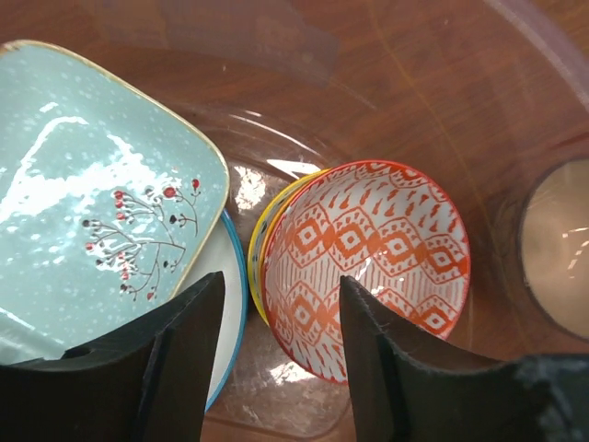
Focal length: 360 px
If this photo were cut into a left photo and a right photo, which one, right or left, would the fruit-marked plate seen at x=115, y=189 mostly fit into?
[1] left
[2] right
[1]

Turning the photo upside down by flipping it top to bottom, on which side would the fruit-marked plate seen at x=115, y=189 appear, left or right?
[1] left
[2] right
[1]

